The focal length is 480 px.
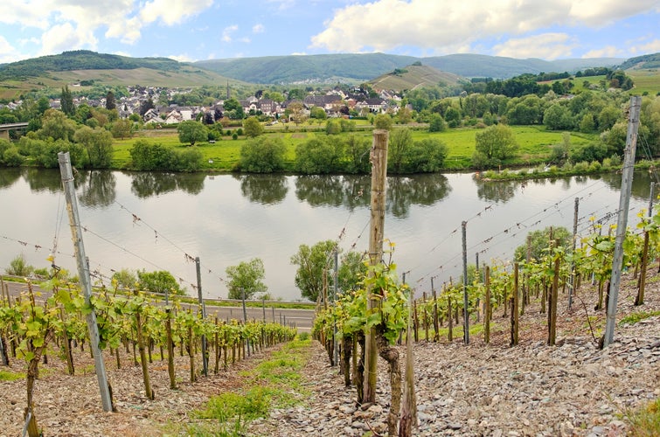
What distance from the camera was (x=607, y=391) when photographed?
6.76 m

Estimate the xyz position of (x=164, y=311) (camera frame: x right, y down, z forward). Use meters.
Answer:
(-4.02, 2.27, 11.66)

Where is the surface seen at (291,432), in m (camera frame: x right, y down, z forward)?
(-0.63, 3.52, 7.89)

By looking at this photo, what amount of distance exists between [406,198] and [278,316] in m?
30.9

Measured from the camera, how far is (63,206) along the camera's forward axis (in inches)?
1909

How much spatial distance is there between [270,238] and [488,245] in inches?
778

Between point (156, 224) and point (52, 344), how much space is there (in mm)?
31390

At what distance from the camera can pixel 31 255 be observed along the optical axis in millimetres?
44469

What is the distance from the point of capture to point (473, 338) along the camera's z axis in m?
14.1

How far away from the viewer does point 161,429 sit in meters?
7.63

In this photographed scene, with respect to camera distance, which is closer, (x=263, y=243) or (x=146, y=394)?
(x=146, y=394)

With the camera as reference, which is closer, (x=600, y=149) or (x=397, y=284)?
(x=397, y=284)

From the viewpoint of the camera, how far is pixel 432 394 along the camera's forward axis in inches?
352

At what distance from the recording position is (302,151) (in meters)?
78.6

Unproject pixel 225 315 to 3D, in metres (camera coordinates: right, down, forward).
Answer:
(-7.30, 6.79, 33.34)

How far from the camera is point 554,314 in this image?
9.52 metres

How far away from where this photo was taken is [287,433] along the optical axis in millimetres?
7848

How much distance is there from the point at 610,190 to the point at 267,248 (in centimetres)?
4004

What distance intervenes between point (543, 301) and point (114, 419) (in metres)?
12.5

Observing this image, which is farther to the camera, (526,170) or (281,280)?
(526,170)

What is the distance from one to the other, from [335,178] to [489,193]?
79.1 feet

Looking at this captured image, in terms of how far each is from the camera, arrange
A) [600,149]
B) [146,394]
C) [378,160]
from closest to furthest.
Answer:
[378,160] < [146,394] < [600,149]

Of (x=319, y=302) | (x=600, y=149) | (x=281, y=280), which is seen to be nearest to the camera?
(x=319, y=302)
